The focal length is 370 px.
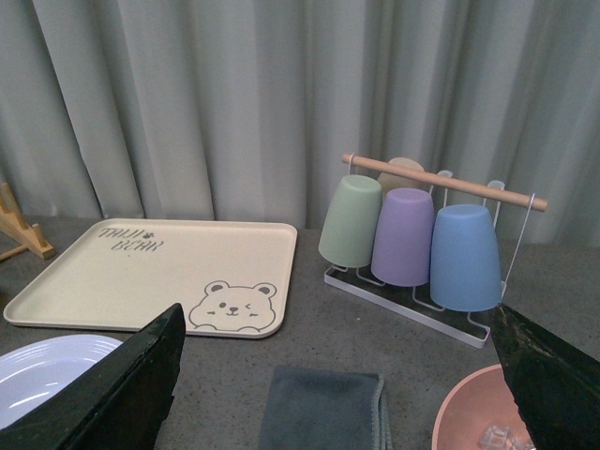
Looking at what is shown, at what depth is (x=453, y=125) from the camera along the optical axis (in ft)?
2.08

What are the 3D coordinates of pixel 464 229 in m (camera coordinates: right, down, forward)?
(0.173, -0.001, 0.392)

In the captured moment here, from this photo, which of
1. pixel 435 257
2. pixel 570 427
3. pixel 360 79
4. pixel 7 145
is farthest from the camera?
pixel 7 145

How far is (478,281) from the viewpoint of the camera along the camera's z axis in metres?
0.40

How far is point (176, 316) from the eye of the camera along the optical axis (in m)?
0.09

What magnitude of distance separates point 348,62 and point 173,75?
10.43 inches

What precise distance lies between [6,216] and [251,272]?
44.1 centimetres

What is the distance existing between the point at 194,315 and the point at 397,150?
0.42 m

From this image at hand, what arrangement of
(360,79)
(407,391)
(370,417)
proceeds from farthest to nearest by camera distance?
(360,79) → (407,391) → (370,417)

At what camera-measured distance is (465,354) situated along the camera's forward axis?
436 millimetres

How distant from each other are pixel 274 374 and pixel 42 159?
593 mm

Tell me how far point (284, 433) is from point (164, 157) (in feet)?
1.58

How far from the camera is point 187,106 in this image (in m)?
0.60

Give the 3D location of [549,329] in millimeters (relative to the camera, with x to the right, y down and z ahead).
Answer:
(319, 128, 474)

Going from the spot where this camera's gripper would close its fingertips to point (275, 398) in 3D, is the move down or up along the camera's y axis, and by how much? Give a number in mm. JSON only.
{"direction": "down", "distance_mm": 151}

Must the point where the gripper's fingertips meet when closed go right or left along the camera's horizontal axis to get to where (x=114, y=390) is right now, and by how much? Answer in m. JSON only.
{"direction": "left", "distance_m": 0.042}

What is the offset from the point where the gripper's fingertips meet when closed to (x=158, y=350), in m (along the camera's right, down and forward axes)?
(-0.039, 0.004, -0.018)

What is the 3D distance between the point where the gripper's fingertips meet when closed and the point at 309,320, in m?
0.40

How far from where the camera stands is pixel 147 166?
67.5 centimetres

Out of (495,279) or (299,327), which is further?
(299,327)

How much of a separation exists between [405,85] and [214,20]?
12.08 inches

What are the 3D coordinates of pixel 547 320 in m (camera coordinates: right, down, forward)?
(0.325, 0.119, 0.488)

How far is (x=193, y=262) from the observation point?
60.5cm

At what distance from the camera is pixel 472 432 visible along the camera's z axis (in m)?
0.31

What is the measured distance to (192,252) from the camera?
63.0 cm

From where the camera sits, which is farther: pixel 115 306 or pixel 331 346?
pixel 115 306

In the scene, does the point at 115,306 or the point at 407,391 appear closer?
the point at 407,391
